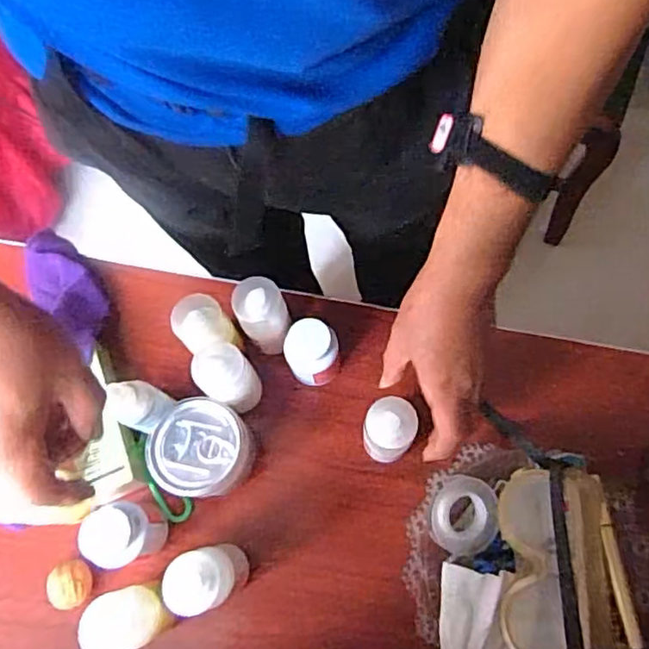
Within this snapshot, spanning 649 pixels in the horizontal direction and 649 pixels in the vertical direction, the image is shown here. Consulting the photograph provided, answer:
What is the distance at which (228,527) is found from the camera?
2.016ft

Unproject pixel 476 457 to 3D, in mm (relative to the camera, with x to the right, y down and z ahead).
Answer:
(147, 123, 582)

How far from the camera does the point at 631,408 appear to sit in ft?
1.987

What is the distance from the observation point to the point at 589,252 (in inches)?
70.76

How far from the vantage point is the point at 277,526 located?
615 millimetres

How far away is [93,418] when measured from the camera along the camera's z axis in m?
0.417

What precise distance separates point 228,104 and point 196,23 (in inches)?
3.49

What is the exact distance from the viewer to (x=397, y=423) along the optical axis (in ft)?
1.699

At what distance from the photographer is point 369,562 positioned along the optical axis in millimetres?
588

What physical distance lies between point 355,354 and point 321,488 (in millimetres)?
134

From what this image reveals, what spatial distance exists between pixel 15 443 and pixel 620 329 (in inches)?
66.78

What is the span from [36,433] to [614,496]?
1.603ft

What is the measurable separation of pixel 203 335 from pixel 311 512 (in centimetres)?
20.4

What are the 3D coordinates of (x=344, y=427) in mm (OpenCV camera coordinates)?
(25, 100, 633)

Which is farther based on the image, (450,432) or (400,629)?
(400,629)

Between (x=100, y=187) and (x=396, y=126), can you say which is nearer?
(x=396, y=126)

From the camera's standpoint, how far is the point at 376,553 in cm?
58.8

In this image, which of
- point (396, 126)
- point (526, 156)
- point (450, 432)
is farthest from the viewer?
point (396, 126)

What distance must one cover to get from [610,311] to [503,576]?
4.695 ft

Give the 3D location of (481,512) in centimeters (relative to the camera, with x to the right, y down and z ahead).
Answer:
(14.7, 16.9, 56.5)

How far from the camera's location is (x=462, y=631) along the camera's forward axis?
527 millimetres

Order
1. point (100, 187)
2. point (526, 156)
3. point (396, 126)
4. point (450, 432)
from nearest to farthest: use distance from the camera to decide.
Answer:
point (526, 156) → point (450, 432) → point (396, 126) → point (100, 187)
